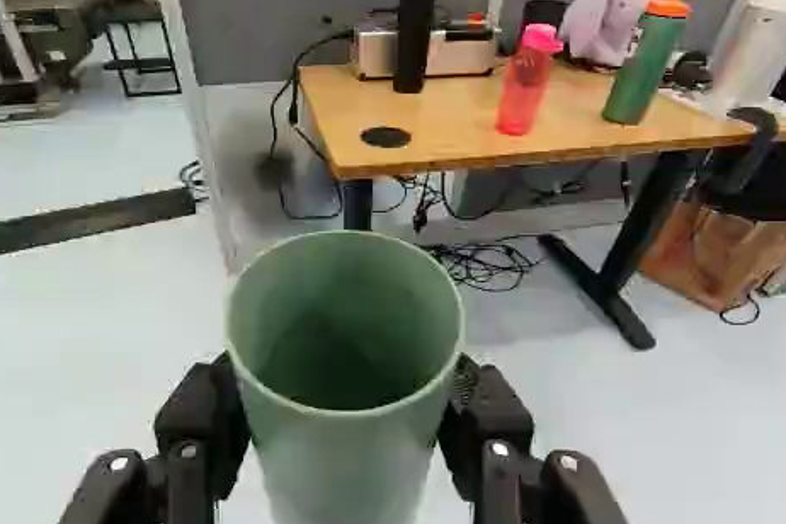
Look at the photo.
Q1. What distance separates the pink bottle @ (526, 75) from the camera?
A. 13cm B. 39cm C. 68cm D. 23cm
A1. C

